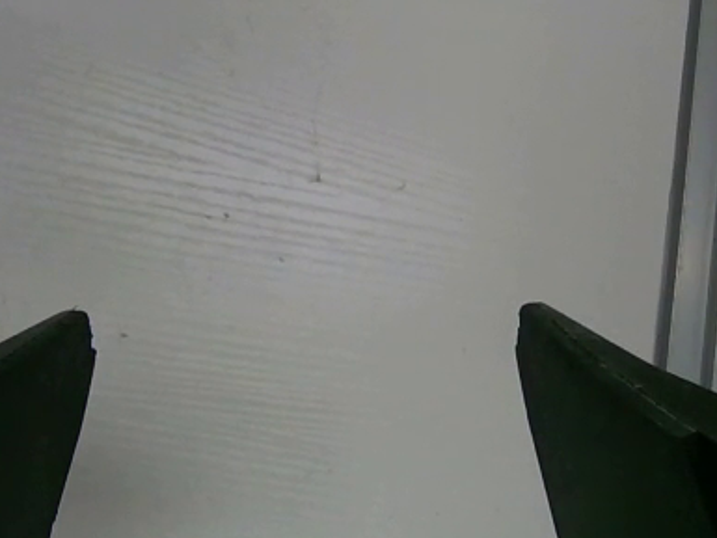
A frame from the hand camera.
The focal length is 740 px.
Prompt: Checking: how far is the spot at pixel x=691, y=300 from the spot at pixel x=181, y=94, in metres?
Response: 0.270

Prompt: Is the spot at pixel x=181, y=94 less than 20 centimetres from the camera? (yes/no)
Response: no

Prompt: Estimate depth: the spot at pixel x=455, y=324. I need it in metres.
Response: 0.322

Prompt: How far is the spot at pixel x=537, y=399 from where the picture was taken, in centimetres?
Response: 13.7

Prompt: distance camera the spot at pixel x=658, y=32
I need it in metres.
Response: 0.370

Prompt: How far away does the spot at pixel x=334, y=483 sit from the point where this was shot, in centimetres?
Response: 30.0

